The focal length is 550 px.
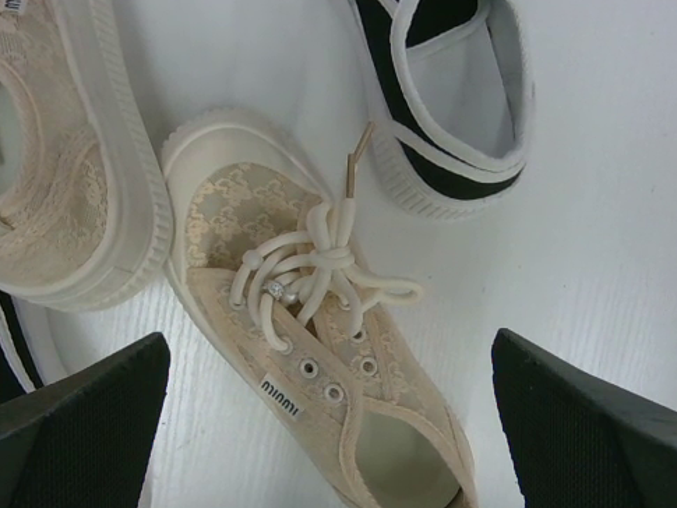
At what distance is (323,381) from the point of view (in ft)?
0.805

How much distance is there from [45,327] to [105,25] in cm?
15.6

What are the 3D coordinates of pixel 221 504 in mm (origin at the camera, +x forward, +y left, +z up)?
(312, 68, -146)

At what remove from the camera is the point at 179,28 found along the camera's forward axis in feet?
0.986

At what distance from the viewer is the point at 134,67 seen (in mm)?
298

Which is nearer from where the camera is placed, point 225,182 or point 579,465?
point 579,465

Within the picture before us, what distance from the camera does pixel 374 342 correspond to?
10.02 inches

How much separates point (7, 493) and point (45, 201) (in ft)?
0.449

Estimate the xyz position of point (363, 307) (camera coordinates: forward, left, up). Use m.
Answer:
(0.242, -0.011, -0.024)

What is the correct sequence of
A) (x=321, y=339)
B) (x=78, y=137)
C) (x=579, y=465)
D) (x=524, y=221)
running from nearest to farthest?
1. (x=579, y=465)
2. (x=78, y=137)
3. (x=321, y=339)
4. (x=524, y=221)

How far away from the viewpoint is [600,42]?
13.06 inches

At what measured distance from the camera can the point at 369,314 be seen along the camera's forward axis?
0.839 feet

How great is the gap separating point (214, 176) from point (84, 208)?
0.226 ft

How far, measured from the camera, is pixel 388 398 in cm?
24.8

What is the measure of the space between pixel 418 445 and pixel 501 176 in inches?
5.20

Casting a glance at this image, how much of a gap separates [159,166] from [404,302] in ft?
0.434

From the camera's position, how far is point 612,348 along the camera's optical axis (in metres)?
0.341

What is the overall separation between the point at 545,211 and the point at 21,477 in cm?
31.2

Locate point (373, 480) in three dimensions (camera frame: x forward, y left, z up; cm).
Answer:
(25.6, -1.7, -10.7)

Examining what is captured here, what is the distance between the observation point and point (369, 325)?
0.255 m

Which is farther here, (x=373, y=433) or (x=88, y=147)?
(x=373, y=433)

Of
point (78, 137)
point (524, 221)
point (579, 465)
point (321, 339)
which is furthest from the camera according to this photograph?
point (524, 221)
